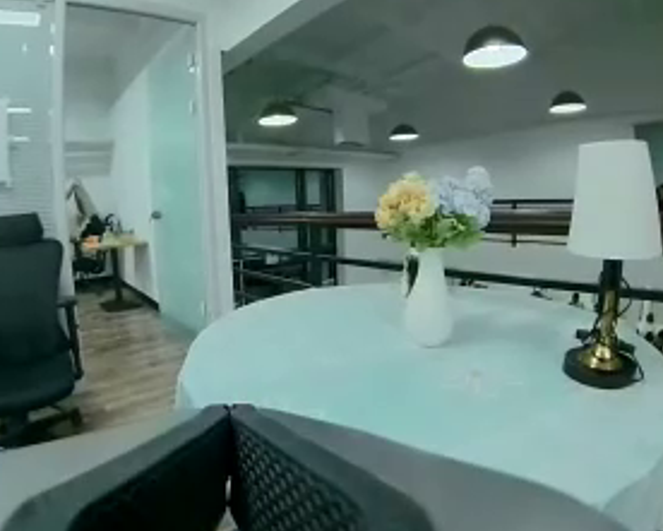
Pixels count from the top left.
larger camera distance the spot at column 253, row 78 or the spot at column 87, row 157	The spot at column 253, row 78
far object the spot at column 423, row 279 vs the spot at column 212, row 265	The spot at column 212, row 265
d(the spot at column 423, row 279, the spot at column 212, row 265)	1.84 meters
camera range to the spot at column 291, row 188	6.20 meters
the spot at column 368, row 349 camera range	0.75 meters
distance camera to the spot at column 128, row 51	2.13 meters
